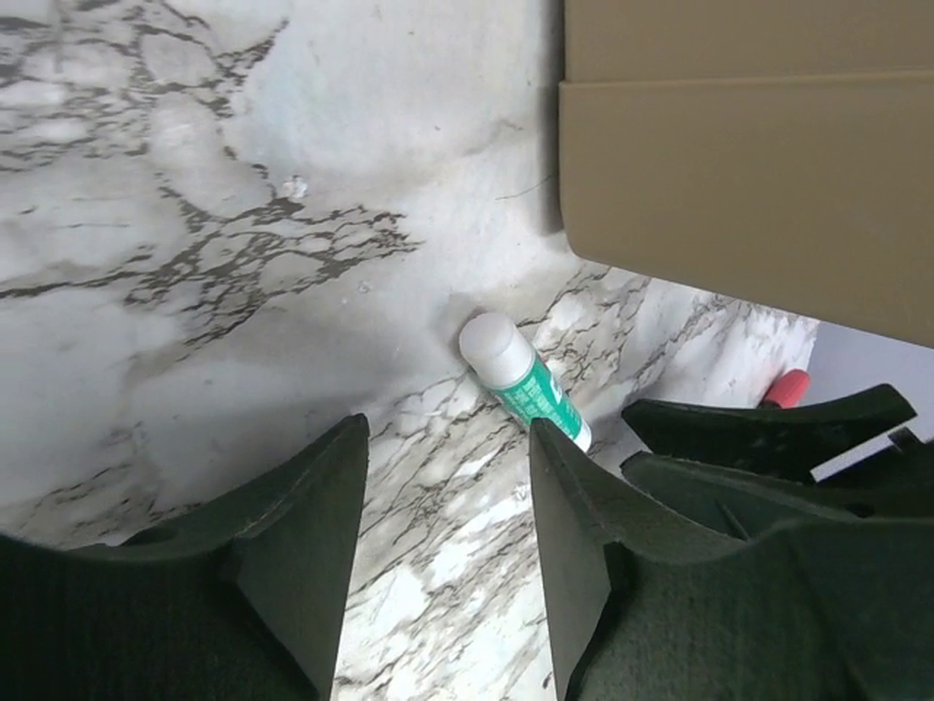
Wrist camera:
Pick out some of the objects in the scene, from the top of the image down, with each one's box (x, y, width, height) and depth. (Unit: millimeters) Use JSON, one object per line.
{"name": "brown cardboard box", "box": [560, 0, 374, 346], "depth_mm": 127}
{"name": "green glue stick", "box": [460, 313, 131, 138], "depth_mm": 167}
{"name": "black plastic object", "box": [623, 386, 292, 97], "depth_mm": 260}

